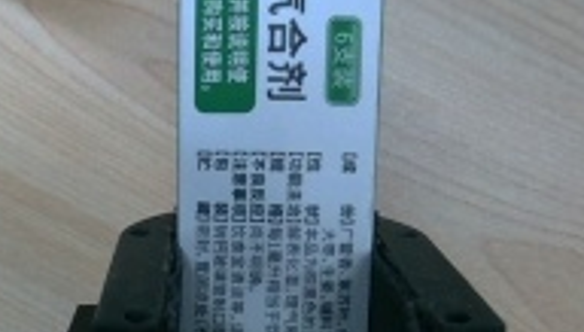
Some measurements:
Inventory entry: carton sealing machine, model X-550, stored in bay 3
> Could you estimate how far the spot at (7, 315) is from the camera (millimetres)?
184 millimetres
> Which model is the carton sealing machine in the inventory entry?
X-550
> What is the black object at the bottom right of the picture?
It is one of the gripper's fingers.
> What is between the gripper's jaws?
A white and green box
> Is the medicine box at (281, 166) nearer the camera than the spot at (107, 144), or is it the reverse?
The medicine box at (281, 166)
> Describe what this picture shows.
A white medicine box with green labels and Chinese text sits between two black gripper fingers above a light wood-grain surface.
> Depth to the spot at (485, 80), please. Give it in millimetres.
196 millimetres
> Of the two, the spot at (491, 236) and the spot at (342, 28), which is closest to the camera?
The spot at (342, 28)
